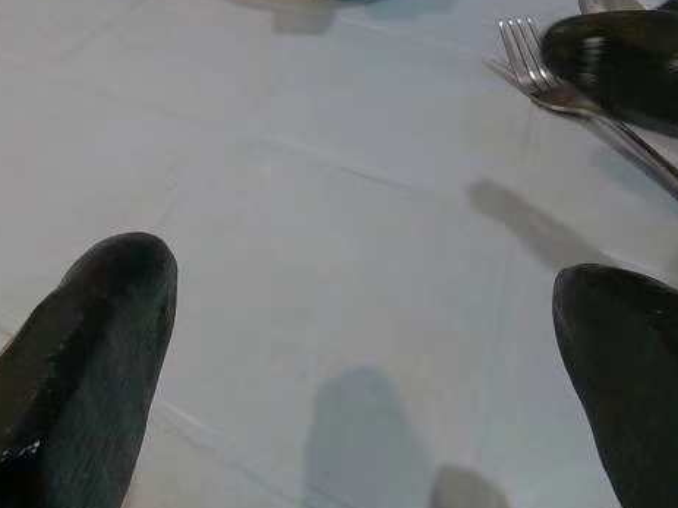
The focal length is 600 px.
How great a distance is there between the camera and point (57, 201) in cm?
19.5

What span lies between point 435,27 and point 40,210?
0.656 feet

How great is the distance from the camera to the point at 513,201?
196mm

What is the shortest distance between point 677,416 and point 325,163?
0.155 meters

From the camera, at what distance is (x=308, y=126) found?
22.6cm

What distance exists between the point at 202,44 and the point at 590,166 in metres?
0.181

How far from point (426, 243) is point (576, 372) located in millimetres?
91

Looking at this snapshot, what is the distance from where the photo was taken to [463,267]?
6.92 inches

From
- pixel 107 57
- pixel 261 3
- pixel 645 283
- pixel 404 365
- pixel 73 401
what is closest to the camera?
pixel 73 401

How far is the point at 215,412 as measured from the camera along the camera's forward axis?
0.463ft

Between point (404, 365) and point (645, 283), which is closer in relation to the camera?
point (645, 283)

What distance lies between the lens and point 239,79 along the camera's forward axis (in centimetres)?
25.1

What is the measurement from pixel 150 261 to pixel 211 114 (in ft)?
0.507

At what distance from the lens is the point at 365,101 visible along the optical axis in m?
0.239

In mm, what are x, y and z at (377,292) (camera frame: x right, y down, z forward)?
(11, 11, 168)

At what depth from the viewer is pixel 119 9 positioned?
0.305 metres

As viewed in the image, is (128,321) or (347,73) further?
(347,73)

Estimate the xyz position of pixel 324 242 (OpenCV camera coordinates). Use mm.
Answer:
(-5, -4, 182)

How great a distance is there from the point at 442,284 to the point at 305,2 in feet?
0.670

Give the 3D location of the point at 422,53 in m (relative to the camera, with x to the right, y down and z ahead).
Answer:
(0.038, -0.092, 0.268)

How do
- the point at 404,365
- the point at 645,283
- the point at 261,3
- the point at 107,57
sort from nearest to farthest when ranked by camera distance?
1. the point at 645,283
2. the point at 404,365
3. the point at 107,57
4. the point at 261,3

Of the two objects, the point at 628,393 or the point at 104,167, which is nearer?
the point at 628,393

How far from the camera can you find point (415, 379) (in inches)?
5.84
